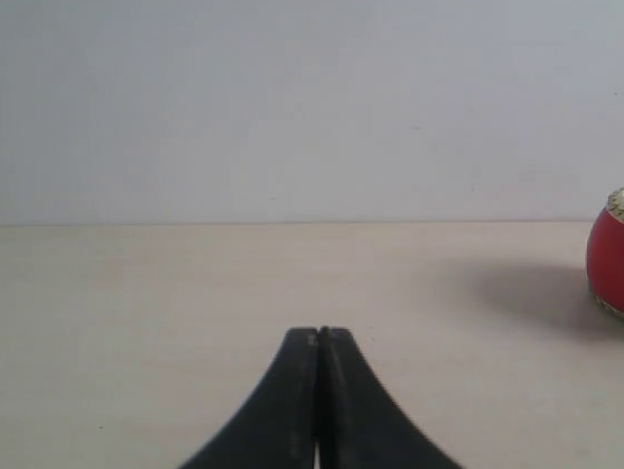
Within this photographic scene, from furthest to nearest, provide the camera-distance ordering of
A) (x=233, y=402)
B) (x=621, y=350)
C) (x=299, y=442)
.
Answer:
(x=621, y=350) → (x=233, y=402) → (x=299, y=442)

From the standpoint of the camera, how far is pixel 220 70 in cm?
61.2

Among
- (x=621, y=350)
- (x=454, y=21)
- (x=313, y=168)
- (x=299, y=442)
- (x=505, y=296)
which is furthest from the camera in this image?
(x=313, y=168)

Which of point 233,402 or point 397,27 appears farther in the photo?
point 397,27

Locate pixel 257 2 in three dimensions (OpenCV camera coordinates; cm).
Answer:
(-5.8, -24.4, 58.0)

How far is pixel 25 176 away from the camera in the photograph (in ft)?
2.180

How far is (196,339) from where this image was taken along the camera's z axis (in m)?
0.482

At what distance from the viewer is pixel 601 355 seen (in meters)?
0.464

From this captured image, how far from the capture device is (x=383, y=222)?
0.707m

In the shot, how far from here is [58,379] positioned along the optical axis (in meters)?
0.435

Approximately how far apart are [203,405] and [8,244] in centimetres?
38.0

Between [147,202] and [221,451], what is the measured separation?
0.647 meters

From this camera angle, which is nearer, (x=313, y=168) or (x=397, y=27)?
(x=397, y=27)

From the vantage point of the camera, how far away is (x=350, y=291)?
553mm

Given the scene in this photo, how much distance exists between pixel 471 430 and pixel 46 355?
13.35 inches

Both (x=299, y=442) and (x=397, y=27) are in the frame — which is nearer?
(x=299, y=442)

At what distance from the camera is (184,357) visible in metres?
0.460

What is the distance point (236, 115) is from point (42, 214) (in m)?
0.276

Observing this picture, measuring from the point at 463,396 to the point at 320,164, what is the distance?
342 mm

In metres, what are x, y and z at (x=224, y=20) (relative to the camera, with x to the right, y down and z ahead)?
(-0.093, -0.228, 0.588)

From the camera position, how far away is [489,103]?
2.105 ft

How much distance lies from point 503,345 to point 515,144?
0.954 ft

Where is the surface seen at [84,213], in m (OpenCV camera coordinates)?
(-0.282, -0.026, 0.691)
